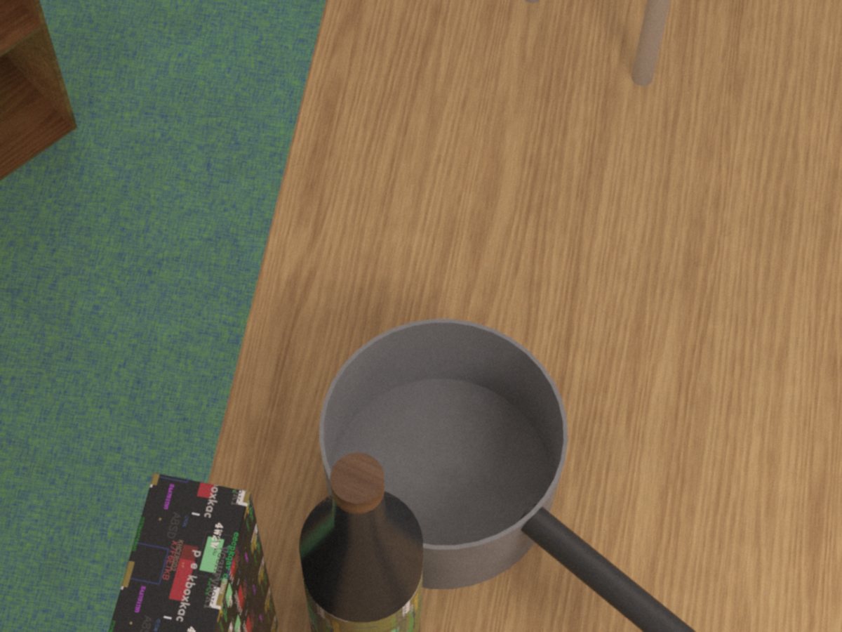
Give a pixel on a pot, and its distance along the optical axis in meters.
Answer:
(470,455), 1.339 meters

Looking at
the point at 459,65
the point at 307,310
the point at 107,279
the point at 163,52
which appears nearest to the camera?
the point at 307,310

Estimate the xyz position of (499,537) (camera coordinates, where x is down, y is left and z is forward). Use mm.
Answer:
(147, -52, 1216)

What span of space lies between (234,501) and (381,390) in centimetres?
32.2

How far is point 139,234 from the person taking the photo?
2.456 metres

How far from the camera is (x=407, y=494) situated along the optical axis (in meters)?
1.326

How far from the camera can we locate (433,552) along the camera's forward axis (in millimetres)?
1218

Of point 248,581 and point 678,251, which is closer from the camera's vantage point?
point 248,581

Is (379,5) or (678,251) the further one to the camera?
(379,5)

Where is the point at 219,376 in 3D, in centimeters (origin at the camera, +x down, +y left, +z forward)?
(7.8, 26.0, 236.6)

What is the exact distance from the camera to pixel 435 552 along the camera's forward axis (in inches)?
47.95

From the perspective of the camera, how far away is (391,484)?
4.359 ft

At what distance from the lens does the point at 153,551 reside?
103.1 centimetres

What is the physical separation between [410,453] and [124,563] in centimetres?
100.4

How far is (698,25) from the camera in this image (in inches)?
59.52

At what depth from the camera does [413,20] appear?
151.1cm

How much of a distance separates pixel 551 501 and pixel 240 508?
296 mm

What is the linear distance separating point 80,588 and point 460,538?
1.045 metres
